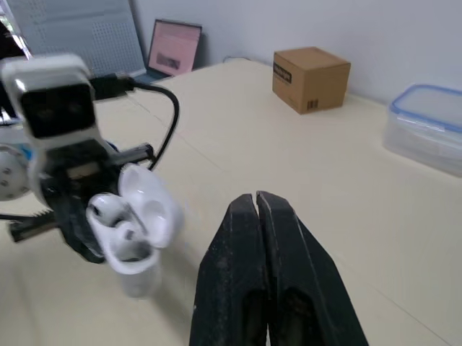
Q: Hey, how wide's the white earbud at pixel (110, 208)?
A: approx. 1.5 centimetres
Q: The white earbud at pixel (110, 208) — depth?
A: approx. 13.4 centimetres
